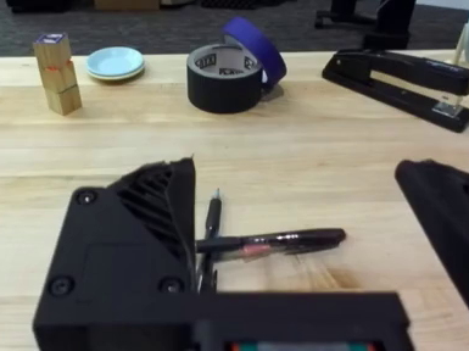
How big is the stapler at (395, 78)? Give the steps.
Real size ≈ 15.8 cm
Edge pixels: (332, 57), (461, 100)
Size in the image = sqrt((461 - 332)^2 + (100 - 57)^2) = 136 px
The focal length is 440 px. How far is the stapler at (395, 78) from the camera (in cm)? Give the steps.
Distance from the camera = focal length * real size / size in the image = 440 * 15.8 / 136 = 51.1 cm
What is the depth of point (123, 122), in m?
0.518
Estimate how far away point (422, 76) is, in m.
0.504
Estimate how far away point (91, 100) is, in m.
0.560
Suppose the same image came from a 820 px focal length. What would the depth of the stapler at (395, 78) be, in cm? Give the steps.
Distance from the camera = focal length * real size / size in the image = 820 * 15.8 / 136 = 95.3 cm
